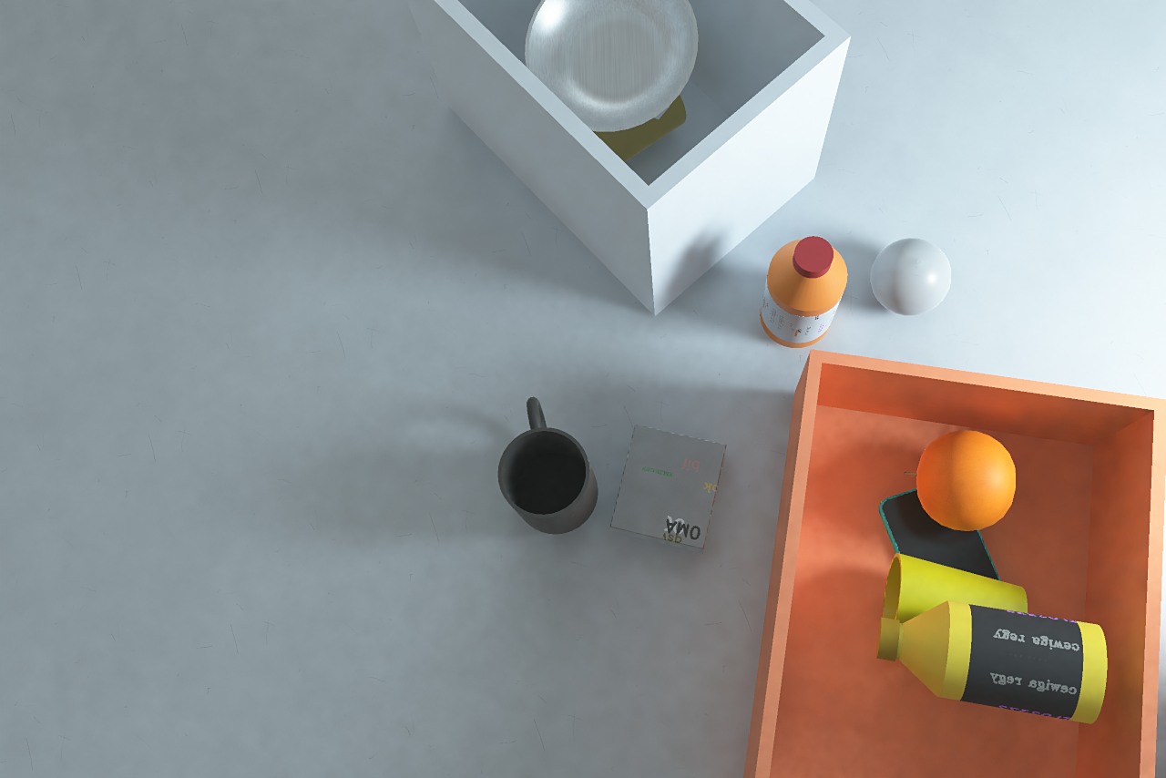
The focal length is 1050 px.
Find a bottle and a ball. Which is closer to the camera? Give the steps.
Bottle: at (1003, 659), depth ≈ 72.2 cm
Ball: at (910, 276), depth ≈ 87.1 cm
Compare the depths: 72.2 < 87.1
Closer: bottle
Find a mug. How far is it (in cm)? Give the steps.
Location: (547, 476)
Edges: (513, 440), (587, 519)
Size in the image = √((587 - 513)² + (519 - 440)²) = 108 px
Actual size ≈ 9.2 cm
Depth = focal length × actual size / size in the image = 1050 × 9.2 / 108 = 89.4 cm
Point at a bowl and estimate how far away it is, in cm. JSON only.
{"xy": [613, 56], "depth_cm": 85.6}
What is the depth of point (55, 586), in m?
0.929
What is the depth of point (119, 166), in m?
1.044
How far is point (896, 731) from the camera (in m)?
0.831
